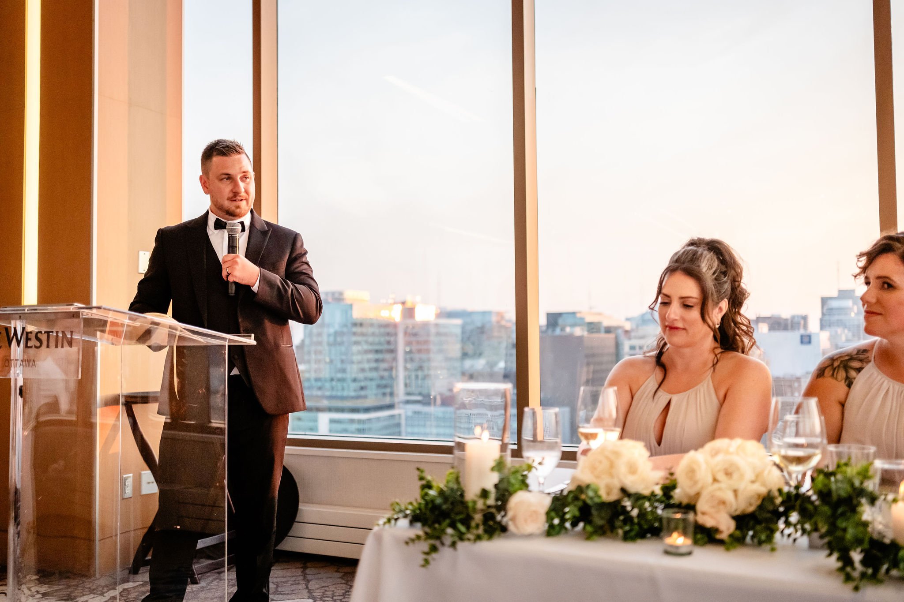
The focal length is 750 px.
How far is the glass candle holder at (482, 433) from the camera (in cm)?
115.1
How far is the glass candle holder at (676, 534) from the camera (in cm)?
100.1
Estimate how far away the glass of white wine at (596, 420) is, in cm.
132.2
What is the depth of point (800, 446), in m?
1.090
